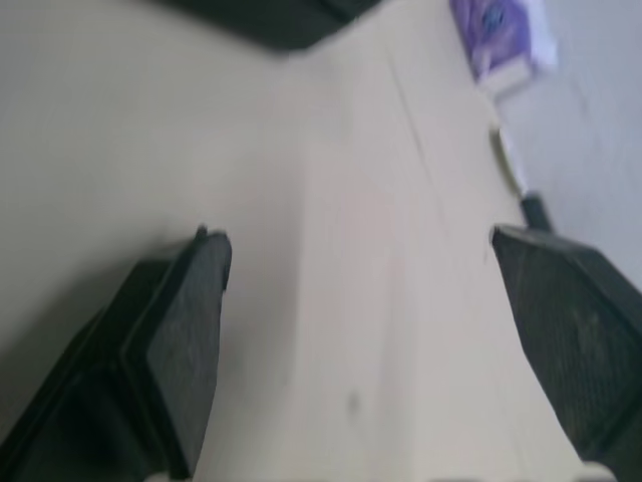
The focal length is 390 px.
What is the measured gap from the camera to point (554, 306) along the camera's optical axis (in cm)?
7.2

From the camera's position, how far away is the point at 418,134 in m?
0.27

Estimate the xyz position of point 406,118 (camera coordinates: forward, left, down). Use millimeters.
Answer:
(262, -57, -81)

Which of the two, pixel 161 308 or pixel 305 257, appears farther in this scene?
pixel 305 257

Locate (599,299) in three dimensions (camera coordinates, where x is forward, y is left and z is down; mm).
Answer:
(61, -44, 9)

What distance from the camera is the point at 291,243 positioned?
14.0 centimetres

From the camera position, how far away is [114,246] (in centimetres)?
8.6

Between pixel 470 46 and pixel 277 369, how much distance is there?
0.56 m

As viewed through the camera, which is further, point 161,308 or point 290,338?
point 290,338

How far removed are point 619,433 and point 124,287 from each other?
3.19 inches

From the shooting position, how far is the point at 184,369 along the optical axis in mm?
65

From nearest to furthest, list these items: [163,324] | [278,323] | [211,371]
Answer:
[163,324], [211,371], [278,323]

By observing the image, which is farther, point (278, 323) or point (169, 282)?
point (278, 323)

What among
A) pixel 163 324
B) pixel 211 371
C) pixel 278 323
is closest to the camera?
pixel 163 324

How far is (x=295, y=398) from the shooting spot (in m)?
0.12

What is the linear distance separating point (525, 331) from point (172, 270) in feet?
0.24

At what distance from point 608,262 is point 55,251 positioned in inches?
4.03

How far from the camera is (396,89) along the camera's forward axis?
0.26 metres

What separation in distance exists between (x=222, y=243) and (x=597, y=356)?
7.5 centimetres

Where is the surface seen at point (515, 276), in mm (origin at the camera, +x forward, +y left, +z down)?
(88, -44, 8)

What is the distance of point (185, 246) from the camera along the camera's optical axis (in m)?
0.08

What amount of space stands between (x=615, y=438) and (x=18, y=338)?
0.10m

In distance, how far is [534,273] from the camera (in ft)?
0.26
